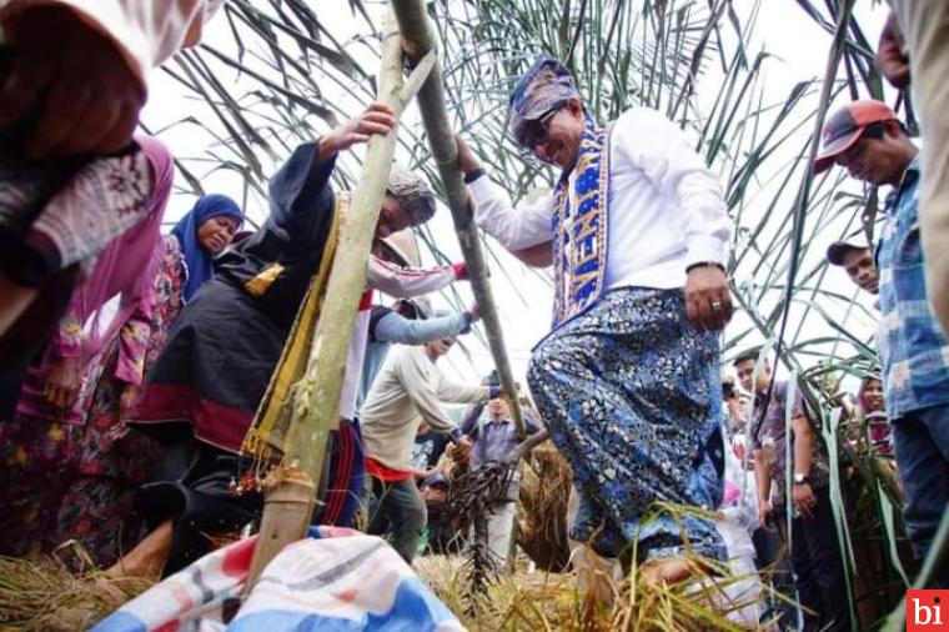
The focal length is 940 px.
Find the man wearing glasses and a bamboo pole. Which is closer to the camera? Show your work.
Man wearing glasses: pixel (623, 312), depth ≈ 252.3 cm
Bamboo pole: pixel (335, 324), depth ≈ 208.7 cm
Compare the depths: 208.7 < 252.3
Answer: bamboo pole
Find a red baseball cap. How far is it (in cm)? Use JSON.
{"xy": [849, 129], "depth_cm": 294.4}
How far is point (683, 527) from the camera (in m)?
2.180
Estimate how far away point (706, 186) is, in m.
2.547
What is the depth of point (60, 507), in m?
2.812
